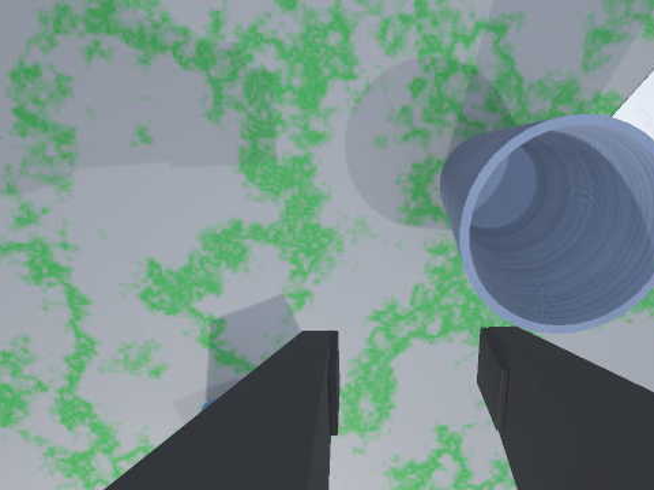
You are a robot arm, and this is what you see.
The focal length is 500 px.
The vector from pixel (132, 169) to the cup at (563, 219) has a length of 19.5 centimetres.
Checking pixel (386, 256) against the cup at (563, 219), the one with less depth is the cup at (563, 219).
The camera sees pixel (499, 204) at a depth of 23.4 centimetres.
